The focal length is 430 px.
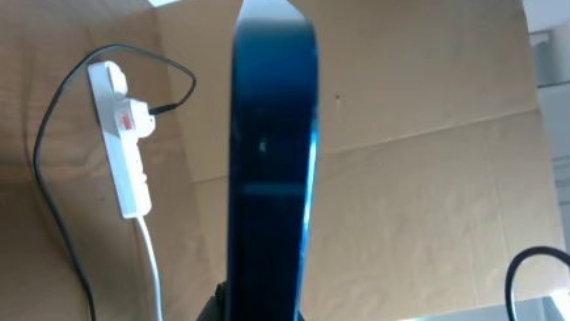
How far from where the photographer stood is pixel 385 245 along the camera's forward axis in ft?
3.163

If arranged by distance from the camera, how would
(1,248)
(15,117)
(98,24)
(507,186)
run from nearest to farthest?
(1,248)
(15,117)
(98,24)
(507,186)

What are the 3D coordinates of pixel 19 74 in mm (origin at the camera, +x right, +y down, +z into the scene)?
(-248, -81, 380)

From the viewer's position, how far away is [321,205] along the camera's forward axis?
0.965 meters

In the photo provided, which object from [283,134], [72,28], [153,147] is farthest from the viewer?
[153,147]

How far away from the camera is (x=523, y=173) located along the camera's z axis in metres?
0.934

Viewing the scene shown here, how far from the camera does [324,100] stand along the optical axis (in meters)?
0.946

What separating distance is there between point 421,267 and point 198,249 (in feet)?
1.624

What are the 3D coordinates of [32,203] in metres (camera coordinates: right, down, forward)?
(-0.224, 0.038, 0.359)

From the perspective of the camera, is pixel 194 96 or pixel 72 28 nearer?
pixel 72 28

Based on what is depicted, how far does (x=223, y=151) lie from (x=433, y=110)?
46.7cm

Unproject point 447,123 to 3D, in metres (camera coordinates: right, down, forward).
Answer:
(0.344, -0.078, 0.934)

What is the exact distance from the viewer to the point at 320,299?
98.1 cm

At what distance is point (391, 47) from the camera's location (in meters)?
0.926

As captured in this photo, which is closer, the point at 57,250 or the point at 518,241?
the point at 57,250

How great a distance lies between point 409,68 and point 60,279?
78.6 cm

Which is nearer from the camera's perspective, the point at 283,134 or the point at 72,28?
the point at 283,134

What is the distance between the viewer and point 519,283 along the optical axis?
0.955 meters

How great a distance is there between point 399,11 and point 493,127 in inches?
12.46

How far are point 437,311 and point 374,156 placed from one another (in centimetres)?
37.6

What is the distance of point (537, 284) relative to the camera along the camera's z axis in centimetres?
95.2

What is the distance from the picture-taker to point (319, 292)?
3.215 ft

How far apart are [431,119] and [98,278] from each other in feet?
2.432
